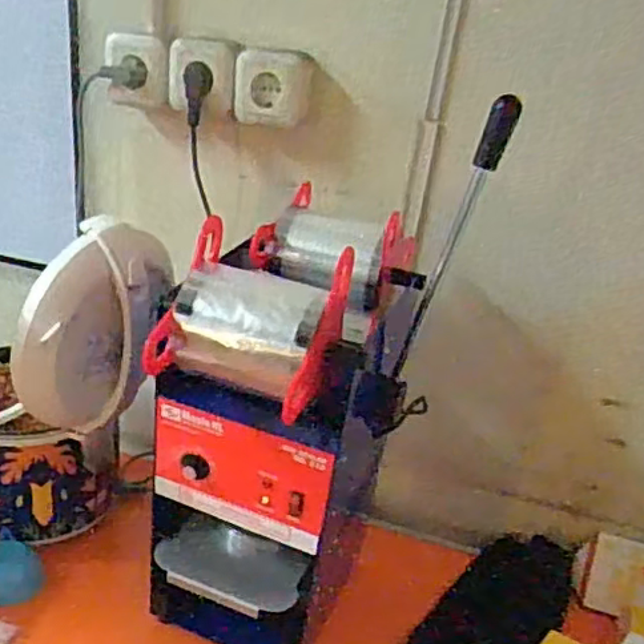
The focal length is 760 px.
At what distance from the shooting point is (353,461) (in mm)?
901

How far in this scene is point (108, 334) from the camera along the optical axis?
2.733 ft

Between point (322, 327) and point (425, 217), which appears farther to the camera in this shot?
point (425, 217)

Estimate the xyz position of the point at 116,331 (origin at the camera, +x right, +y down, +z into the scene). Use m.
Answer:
(-0.232, 0.012, 0.834)

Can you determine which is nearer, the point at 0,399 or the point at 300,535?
the point at 300,535

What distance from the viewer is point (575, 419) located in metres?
1.042

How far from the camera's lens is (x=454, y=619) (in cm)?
95.7

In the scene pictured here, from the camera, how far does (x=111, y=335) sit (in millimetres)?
835

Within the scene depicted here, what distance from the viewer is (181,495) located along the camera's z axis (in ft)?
2.609

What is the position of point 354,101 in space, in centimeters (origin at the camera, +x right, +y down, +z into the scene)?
(3.4, -25.8, 96.6)

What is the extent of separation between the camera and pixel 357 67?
96.7 centimetres

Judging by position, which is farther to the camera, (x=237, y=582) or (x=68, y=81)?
(x=68, y=81)

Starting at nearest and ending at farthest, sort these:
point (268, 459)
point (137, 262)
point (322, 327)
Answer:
1. point (322, 327)
2. point (268, 459)
3. point (137, 262)

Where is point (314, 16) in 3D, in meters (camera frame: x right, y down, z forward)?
(-0.014, -0.353, 0.960)

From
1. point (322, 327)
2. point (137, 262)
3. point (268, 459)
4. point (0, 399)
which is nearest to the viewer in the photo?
point (322, 327)

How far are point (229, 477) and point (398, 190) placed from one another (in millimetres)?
435

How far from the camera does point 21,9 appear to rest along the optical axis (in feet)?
3.422

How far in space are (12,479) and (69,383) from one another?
0.174 m

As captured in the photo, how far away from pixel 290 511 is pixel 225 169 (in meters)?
0.471

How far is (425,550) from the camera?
0.933 m

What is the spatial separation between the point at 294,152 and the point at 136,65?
219mm

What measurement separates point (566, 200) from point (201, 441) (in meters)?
0.489

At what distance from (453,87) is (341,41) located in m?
0.146
